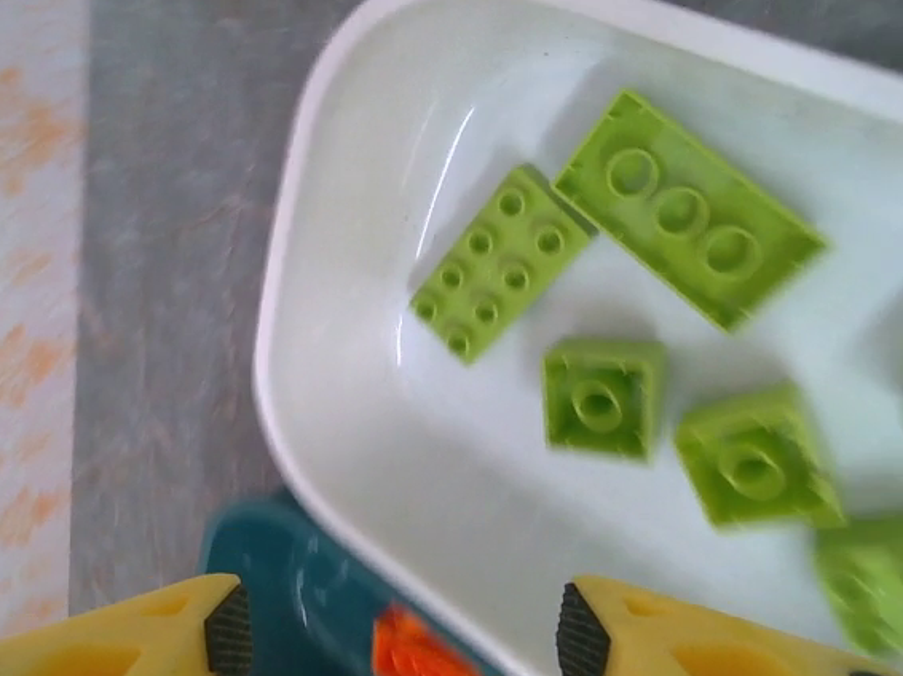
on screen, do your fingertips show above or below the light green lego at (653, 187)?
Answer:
below
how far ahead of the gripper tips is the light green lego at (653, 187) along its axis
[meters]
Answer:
0.099 m
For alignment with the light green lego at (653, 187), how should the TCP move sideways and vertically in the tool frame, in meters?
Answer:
right: 0.066 m; up: 0.044 m
